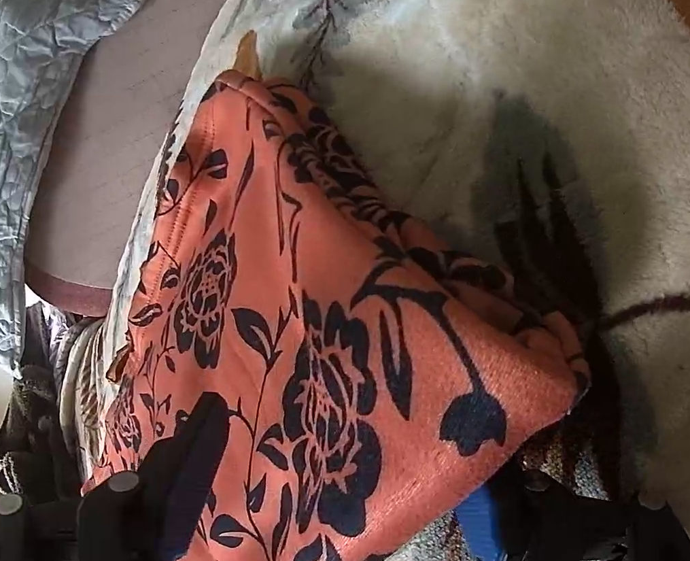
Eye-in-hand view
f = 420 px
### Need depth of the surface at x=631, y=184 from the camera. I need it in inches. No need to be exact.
3 in

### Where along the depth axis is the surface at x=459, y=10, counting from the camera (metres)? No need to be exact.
0.12 m

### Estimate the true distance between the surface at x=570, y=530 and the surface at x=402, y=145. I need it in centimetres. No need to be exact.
13 cm

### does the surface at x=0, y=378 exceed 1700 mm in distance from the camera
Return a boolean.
False

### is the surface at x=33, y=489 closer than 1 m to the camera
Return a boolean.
True

